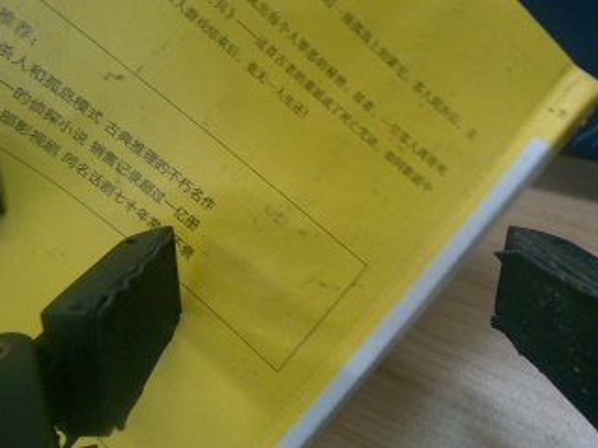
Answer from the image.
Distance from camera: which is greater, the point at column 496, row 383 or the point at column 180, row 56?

point at column 496, row 383

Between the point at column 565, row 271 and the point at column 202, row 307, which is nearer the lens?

point at column 565, row 271

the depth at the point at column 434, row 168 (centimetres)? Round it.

11

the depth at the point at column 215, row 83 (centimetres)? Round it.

11

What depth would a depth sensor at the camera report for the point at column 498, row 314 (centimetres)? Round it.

9

